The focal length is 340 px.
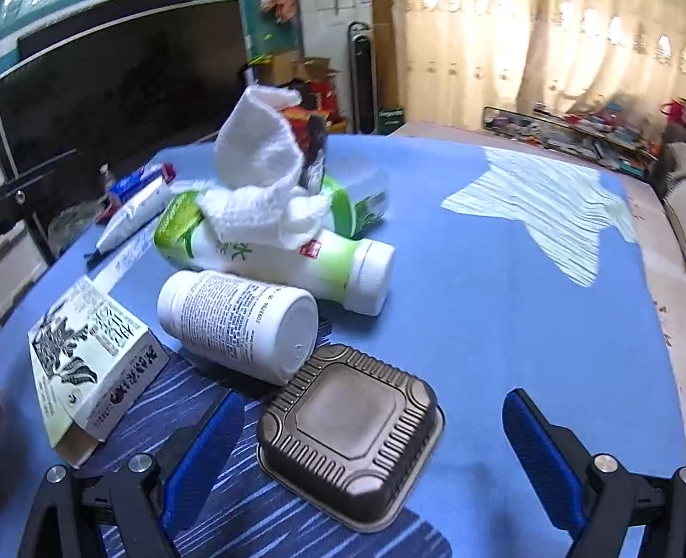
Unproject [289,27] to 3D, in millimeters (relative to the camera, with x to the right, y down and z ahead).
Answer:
(-455, -1926, 2037)

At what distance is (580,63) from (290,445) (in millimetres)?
2846

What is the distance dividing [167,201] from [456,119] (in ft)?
8.777

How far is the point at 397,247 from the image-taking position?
0.793 ft

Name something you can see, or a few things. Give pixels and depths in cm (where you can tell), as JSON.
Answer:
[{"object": "white pill bottle", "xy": [239, 322], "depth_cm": 14.8}, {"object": "black flower drawing", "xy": [81, 370]}, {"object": "dark ribbed tray", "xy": [351, 434], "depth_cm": 11.8}, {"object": "crumpled white paper towel", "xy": [261, 174], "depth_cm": 17.4}]

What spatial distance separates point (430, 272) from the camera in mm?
219

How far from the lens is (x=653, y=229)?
1.095 metres

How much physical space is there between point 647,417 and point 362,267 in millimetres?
186

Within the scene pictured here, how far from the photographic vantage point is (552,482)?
0.063 m

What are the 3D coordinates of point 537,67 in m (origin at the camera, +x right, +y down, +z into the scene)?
(1.419, -1.654, 1.880)

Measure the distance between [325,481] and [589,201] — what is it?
0.321 meters

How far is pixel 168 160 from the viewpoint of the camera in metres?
0.455

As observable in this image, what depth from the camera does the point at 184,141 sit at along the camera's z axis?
1.657 meters

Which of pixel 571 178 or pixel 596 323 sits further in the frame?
pixel 571 178

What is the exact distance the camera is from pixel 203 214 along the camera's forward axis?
19.5cm

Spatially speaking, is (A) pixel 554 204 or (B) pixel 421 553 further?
(A) pixel 554 204

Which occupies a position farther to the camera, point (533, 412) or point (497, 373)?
point (497, 373)

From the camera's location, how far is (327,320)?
19.7 cm
